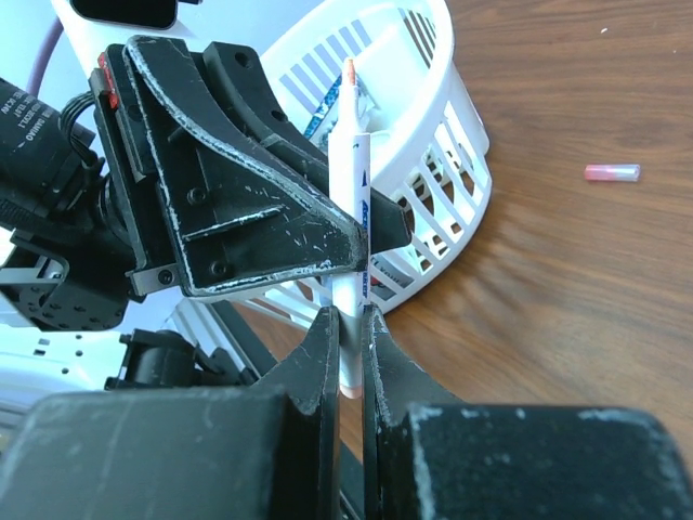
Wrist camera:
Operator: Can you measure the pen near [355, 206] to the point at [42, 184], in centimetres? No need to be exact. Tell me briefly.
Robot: The Euclidean distance from the pen near [355, 206] to the point at [42, 184] measures 17 centimetres.
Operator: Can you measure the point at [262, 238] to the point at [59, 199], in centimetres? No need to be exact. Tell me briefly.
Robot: The Euclidean distance from the point at [262, 238] to the point at [59, 199] measures 13 centimetres.
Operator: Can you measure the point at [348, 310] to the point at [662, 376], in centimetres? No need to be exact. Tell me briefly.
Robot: The Euclidean distance from the point at [348, 310] to the point at [662, 376] measures 24 centimetres.
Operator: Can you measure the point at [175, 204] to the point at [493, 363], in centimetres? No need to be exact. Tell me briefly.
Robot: The Euclidean distance from the point at [175, 204] to the point at [493, 363] measures 28 centimetres.
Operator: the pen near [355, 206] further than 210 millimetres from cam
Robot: No
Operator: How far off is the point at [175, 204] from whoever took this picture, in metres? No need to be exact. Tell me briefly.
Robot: The estimated depth of the point at [175, 204] from the camera is 0.16 metres.
